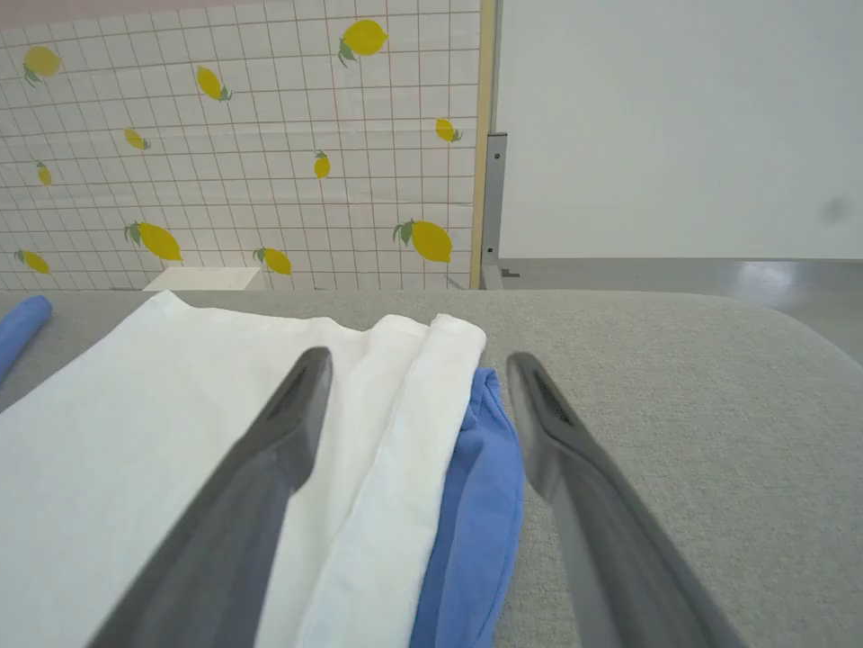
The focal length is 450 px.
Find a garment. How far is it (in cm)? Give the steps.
Location: (481, 509)
Edges: (441, 505), (520, 523)
Size in pixels = √((520 - 441)² + (523 - 505)²) = 81 px
Physical size ≈ 3.7 cm
Depth = focal length · physical size / size in pixels = 450 · 3.7 / 81 = 20.6 cm
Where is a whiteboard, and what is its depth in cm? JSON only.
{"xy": [737, 129], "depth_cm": 87.6}
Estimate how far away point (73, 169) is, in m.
0.881
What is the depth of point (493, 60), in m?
0.758
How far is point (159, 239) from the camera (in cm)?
95.2
